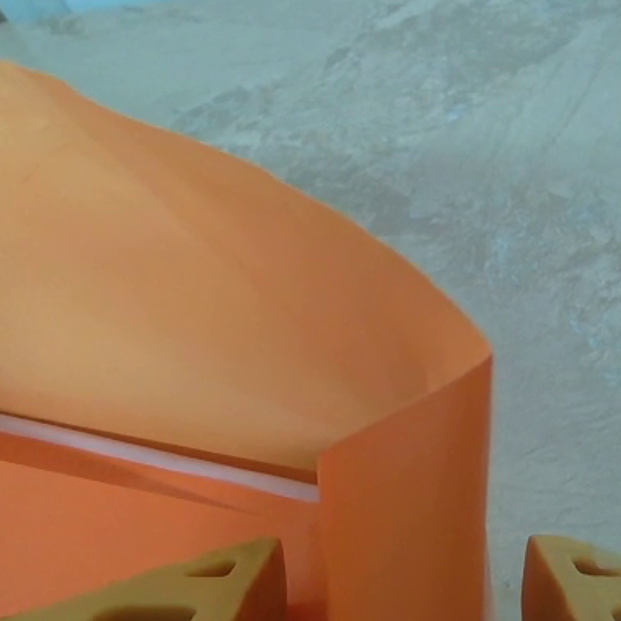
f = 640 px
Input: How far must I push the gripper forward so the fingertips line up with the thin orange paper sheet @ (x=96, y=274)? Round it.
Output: 3 centimetres or so.
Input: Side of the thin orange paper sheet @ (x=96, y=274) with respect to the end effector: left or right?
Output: That's left.
